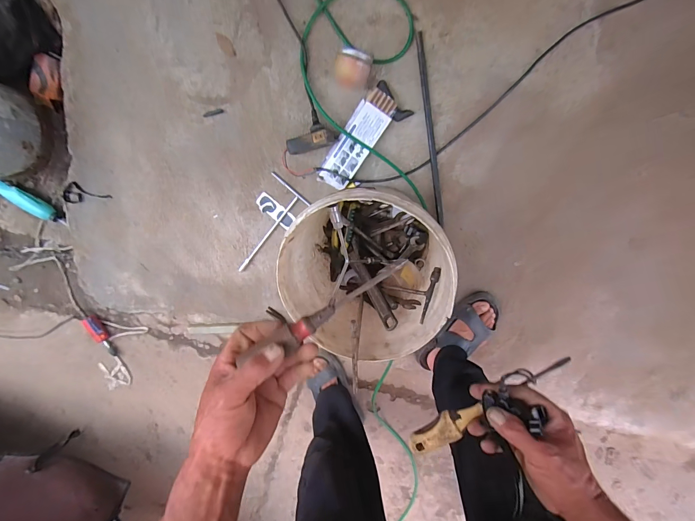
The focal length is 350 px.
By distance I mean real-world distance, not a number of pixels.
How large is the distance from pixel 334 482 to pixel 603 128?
965 mm

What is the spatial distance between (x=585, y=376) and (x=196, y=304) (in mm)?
1195

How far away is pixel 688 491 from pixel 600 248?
886mm

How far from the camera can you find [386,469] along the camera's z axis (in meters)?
1.165

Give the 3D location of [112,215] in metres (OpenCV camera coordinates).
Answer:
(-0.700, -0.133, 1.043)

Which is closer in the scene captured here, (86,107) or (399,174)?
(399,174)

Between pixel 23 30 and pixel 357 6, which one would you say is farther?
pixel 23 30

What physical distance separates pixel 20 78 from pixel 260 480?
149.1 cm

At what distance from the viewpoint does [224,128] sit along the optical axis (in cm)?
93.4

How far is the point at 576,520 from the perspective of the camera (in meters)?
0.346

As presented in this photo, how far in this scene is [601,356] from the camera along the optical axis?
100.0 cm

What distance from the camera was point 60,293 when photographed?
1190 mm

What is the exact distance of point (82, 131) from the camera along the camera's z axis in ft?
3.305

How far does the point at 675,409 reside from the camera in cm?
101.3

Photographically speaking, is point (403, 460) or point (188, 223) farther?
point (403, 460)

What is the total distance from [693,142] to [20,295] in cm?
201.7

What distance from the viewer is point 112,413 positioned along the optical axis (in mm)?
1208

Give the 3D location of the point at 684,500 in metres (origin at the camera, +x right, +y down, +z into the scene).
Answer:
(1.072, 0.765, 1.115)

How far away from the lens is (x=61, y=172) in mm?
1149

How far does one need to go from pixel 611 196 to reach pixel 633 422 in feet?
2.345

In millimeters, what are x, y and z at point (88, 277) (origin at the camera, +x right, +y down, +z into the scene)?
(-842, 54, 1139)
